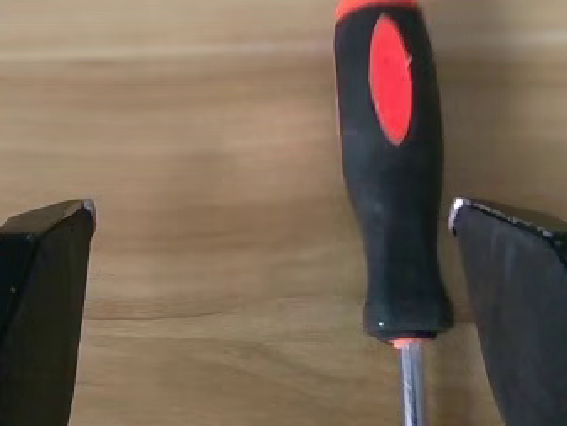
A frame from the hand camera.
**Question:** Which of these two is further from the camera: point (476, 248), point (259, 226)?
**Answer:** Point (259, 226)

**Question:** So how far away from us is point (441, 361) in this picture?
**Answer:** 15.1 cm

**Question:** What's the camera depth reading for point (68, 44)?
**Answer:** 19.0 cm

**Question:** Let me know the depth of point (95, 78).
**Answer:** 18.5 cm

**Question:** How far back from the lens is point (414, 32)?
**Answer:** 15.3 cm

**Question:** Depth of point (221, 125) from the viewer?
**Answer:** 17.4 cm

